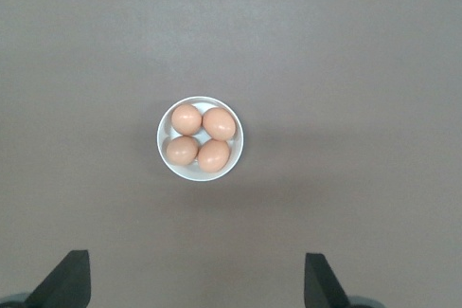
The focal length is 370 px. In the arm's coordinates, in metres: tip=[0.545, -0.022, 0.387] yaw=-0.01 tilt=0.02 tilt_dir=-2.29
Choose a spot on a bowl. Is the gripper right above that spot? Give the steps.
Bowl: pixel (199, 136)
Going straight down, the gripper lands at: (218, 138)
Error right in the picture ≈ -0.028 m
Error up in the picture ≈ -0.001 m
Picture right, in the arm's axes = (cos(yaw), sin(yaw)) = (cos(-0.01), sin(-0.01)) = (1.000, -0.010)
Picture up, in the arm's axes = (-sin(yaw), cos(yaw)) = (0.010, 1.000)
Move = error right * picture right + error up * picture up = -0.028 * (1.000, -0.010) + (-0.001) * (0.010, 1.000) = (-0.028, -0.001) m
Target = tip + move = (0.545, -0.022) + (-0.028, -0.001) = (0.517, -0.023) m
Length of the move = sqrt((-0.028)^2 + (-0.001)^2) = 0.028 m
Lined up (within 0.02 m)? 0.028 >= 0.02, so no
